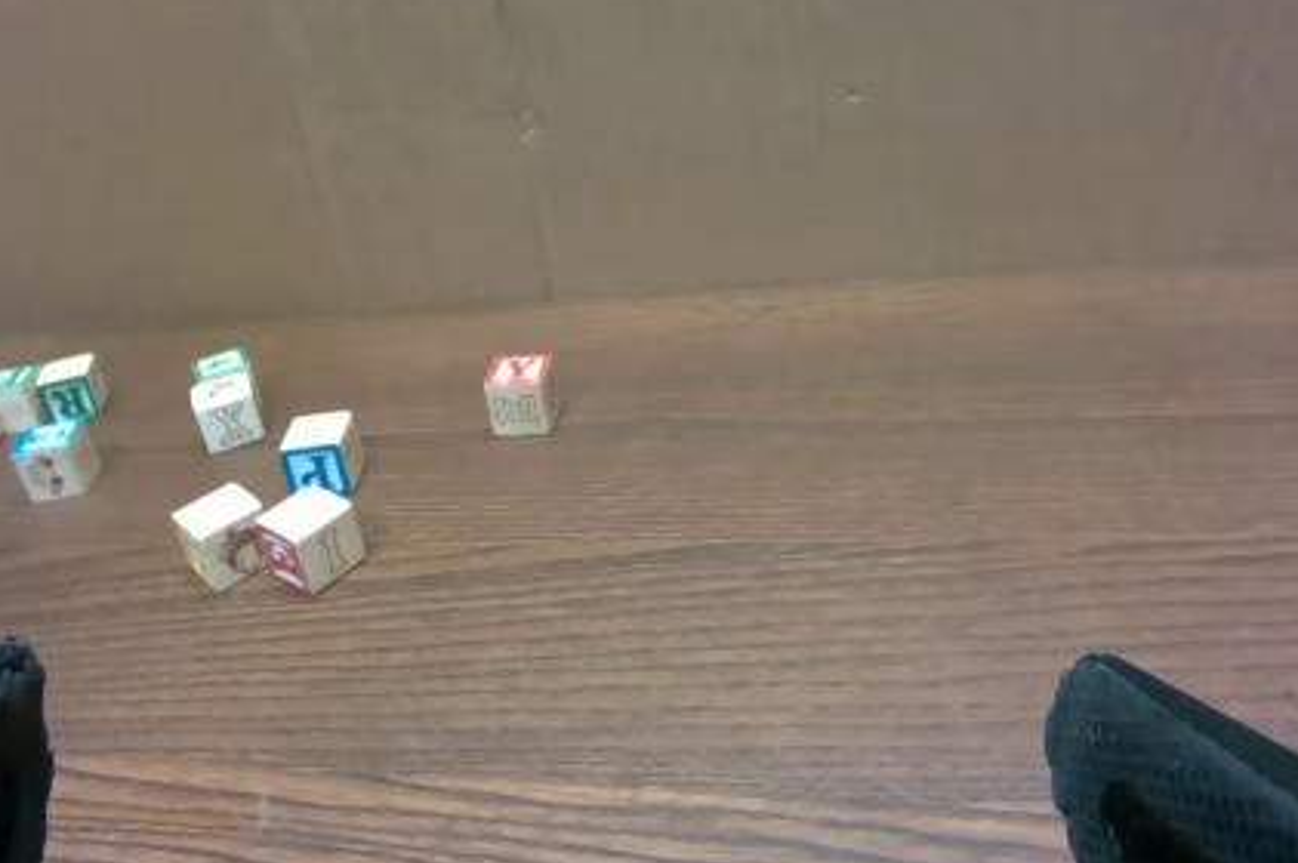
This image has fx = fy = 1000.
**Question:** What's the actual width across the small white letter cube located at (217, 522)? Tell me briefly.
**Answer:** Best guess: 3.3 centimetres.

